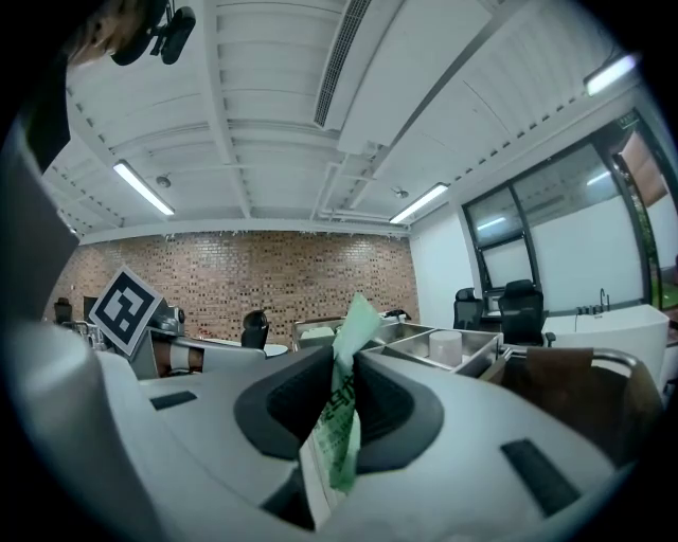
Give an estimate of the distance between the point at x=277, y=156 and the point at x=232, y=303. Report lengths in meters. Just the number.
2.29

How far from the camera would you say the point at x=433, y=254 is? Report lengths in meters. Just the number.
2.77

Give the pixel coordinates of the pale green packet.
x=344, y=408

